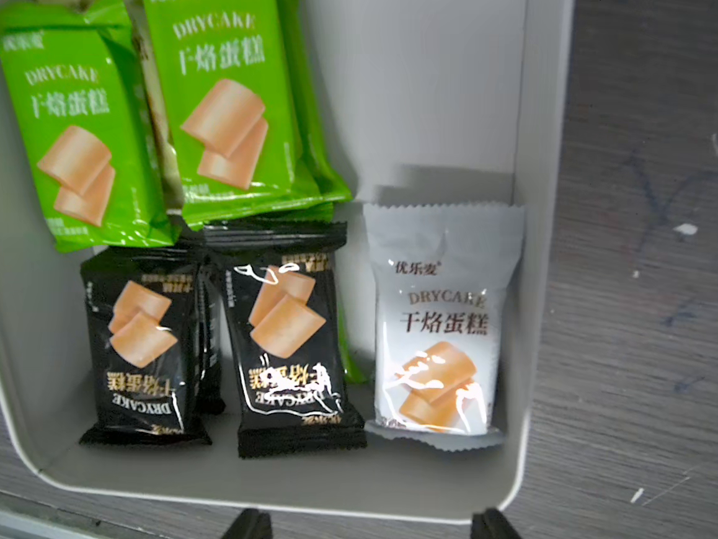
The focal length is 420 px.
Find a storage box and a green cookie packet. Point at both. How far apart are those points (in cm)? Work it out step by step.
Storage box: pixel (434, 1), depth ≈ 15.0 cm
Green cookie packet: pixel (67, 53), depth ≈ 13.4 cm
Gap across the image ≈ 12.3 cm
Depth gap = 15.0 − 13.4 = 1.6 cm
Distance = √(gap across the image² + depth gap²) = √(12.3² + 1.6²) = 12.4 cm
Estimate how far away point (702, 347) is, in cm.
17.1
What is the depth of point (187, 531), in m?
0.23
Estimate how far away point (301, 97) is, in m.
0.15
